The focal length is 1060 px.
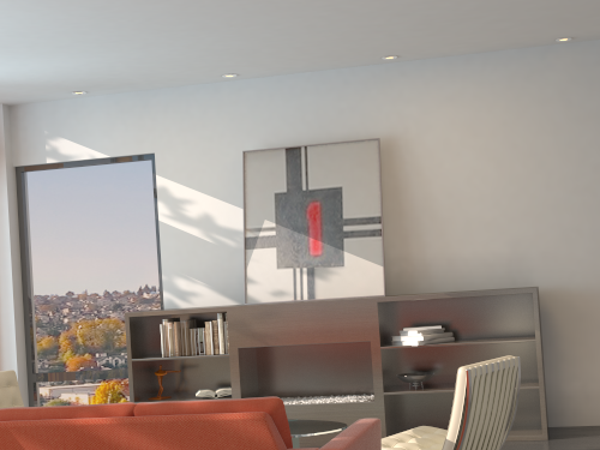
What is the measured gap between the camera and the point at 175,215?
956 cm

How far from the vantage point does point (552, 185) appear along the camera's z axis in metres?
8.79

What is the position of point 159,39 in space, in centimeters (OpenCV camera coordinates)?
(-102, -135, 774)

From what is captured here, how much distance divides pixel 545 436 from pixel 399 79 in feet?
10.5

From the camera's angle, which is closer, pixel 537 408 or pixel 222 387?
pixel 537 408

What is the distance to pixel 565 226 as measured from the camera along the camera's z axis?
8754 millimetres

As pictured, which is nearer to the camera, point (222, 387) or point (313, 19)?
point (313, 19)

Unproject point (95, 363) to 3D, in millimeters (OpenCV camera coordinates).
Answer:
(-1882, 1270, 9771)

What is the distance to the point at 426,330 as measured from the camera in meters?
8.41

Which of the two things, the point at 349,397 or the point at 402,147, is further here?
the point at 402,147

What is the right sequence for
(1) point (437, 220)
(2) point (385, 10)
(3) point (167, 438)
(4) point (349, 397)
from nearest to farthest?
(3) point (167, 438)
(2) point (385, 10)
(4) point (349, 397)
(1) point (437, 220)

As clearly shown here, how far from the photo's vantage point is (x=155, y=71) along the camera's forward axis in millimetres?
8860

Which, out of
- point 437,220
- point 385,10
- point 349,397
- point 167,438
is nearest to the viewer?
point 167,438

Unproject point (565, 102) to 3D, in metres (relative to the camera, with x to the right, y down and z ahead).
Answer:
(2.19, -1.01, 8.79)

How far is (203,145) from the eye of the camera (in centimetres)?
952

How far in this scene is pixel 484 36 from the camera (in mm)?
8359

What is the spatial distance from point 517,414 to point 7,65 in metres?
4.92

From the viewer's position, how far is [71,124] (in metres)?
9.83

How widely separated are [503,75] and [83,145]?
383 cm

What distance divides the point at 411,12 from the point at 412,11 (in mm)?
33

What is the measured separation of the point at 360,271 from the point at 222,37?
228 centimetres

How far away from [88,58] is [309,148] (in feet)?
6.70

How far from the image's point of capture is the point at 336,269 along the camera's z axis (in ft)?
29.0
